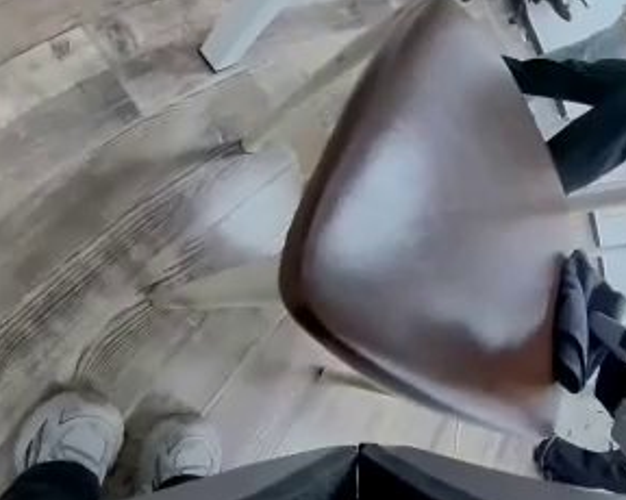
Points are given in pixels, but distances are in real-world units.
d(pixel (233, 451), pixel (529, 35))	145.3in
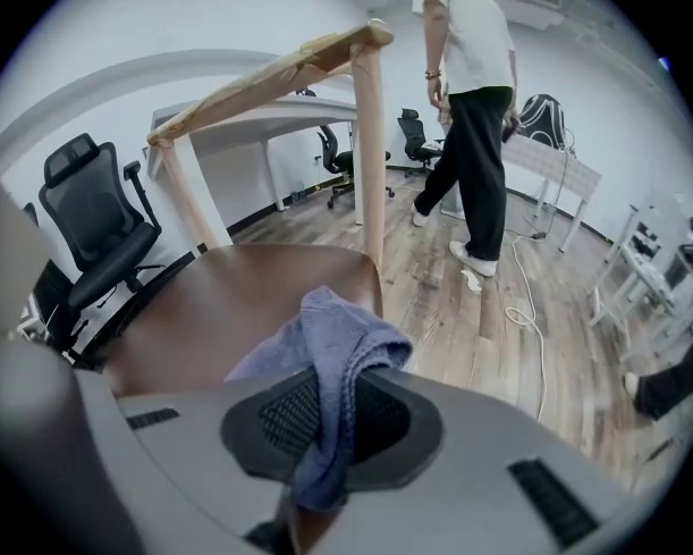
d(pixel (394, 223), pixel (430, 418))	51.1in
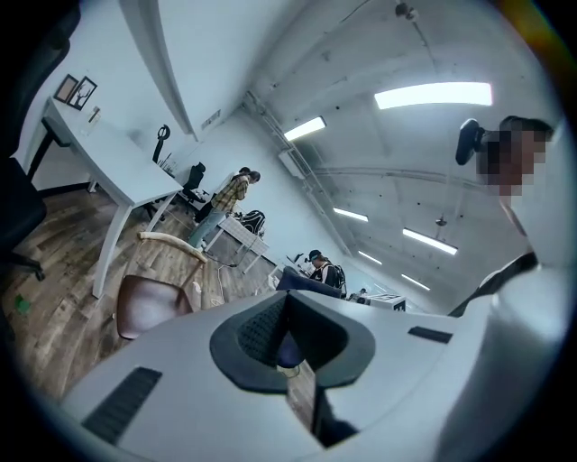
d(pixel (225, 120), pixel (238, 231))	124.8in
